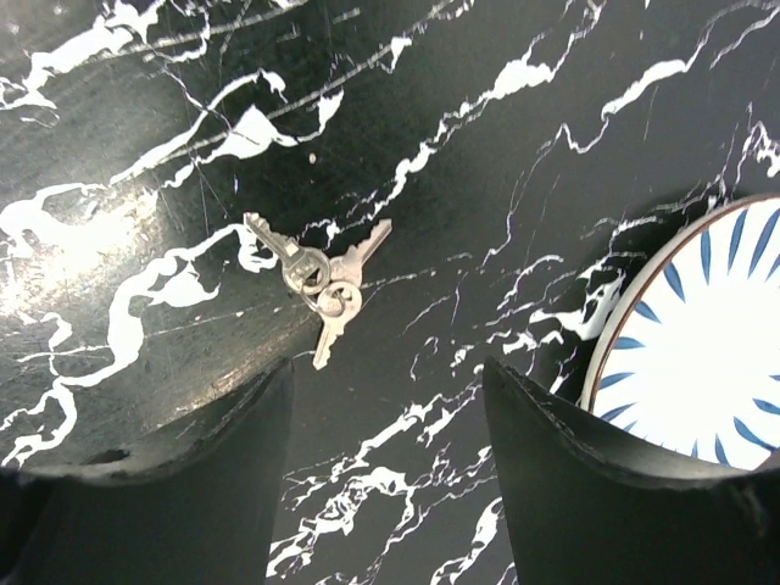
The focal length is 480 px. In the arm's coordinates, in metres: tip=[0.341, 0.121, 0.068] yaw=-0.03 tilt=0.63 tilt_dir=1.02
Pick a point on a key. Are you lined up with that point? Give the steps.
Key: at (305, 265)
Going straight down, the gripper lands at: (344, 303)
Offset right in the image ≈ -0.016 m
Offset up in the image ≈ 0.018 m
Image right, in the arm's axes = (cos(yaw), sin(yaw)) = (cos(-0.03), sin(-0.03)) = (1.000, -0.030)
Image up, in the arm's axes = (-sin(yaw), cos(yaw)) = (0.030, 1.000)
Move = offset right × image right + offset up × image up = -0.016 × (1.000, -0.030) + 0.018 × (0.030, 1.000) = (-0.015, 0.018) m
Target = tip + move = (0.341, 0.121) + (-0.015, 0.018) = (0.326, 0.139) m
Length of the move = √((-0.015)² + 0.018²) = 0.023 m
Lined up (within 0.02 m)? 0.023 ≥ 0.02, so no
